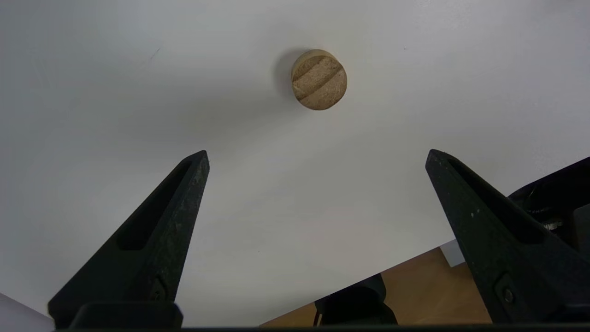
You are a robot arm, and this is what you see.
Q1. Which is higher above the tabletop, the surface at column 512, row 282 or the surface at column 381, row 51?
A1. The surface at column 512, row 282.

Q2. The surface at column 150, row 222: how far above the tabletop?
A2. 5.0 inches.

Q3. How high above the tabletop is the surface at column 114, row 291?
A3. 5.9 inches.

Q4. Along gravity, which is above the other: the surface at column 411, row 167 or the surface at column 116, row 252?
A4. The surface at column 116, row 252.

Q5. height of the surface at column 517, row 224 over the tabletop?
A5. 5.2 inches.

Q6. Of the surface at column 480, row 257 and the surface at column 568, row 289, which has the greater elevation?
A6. The surface at column 568, row 289.

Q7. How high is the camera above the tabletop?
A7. 7.6 inches.

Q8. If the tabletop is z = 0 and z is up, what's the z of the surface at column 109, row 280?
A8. 5.8 inches.

